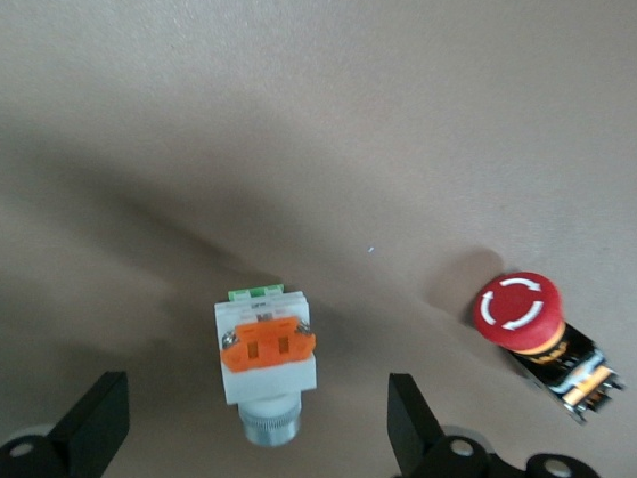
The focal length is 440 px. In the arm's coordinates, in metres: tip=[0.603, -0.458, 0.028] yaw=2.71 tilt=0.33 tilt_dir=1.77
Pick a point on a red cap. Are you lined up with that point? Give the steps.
Red cap: pixel (517, 308)
Going straight down, the gripper lands at: (257, 372)
Error right in the picture ≈ 0.115 m
Error up in the picture ≈ 0.009 m
Picture right, in the arm's axes = (cos(yaw), sin(yaw)) = (cos(2.71), sin(2.71)) = (-0.908, 0.418)
Picture up, in the arm's axes = (-sin(yaw), cos(yaw)) = (-0.418, -0.908)
Move = error right × picture right + error up × picture up = 0.115 × (-0.908, 0.418) + 0.009 × (-0.418, -0.908) = (-0.108, 0.040) m
Target = tip + move = (0.603, -0.458) + (-0.108, 0.040) = (0.495, -0.418) m
Length of the move = √((-0.108)² + 0.040²) = 0.115 m
Lined up (within 0.02 m)? 0.115 ≥ 0.02, so no
